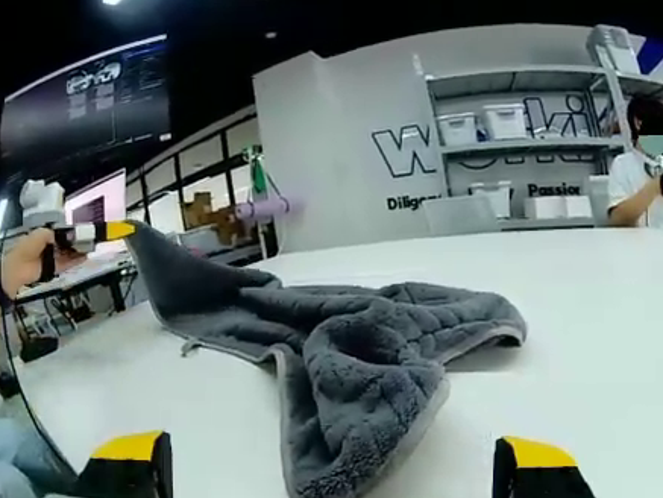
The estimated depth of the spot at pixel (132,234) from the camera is 0.39m.
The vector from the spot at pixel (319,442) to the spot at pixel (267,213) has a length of 2.59m.
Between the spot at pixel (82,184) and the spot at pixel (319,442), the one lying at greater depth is the spot at pixel (82,184).
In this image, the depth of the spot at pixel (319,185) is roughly 2.97m.
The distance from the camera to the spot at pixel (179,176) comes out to 4.56m.
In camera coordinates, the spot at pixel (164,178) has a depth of 4.73m.
